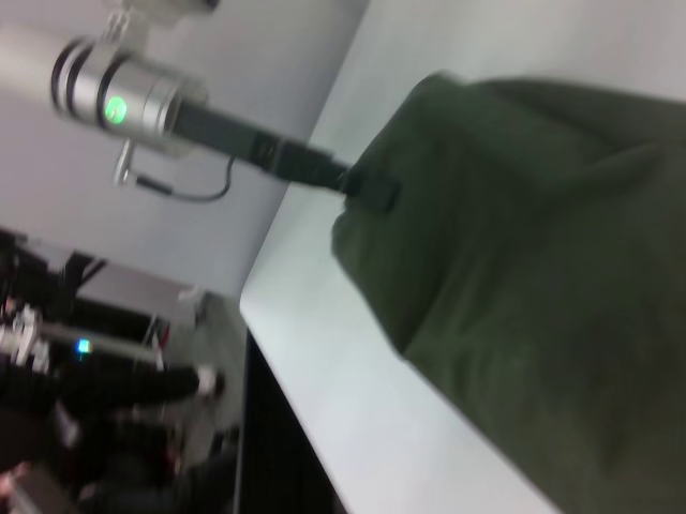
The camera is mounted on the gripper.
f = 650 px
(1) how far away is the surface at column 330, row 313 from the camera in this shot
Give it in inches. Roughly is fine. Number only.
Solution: 23
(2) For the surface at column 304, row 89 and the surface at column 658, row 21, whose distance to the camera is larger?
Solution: surface at column 304, row 89
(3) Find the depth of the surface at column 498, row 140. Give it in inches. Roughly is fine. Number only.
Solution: 17
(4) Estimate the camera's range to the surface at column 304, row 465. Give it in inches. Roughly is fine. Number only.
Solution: 27
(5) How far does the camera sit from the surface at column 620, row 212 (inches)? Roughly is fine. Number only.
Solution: 13
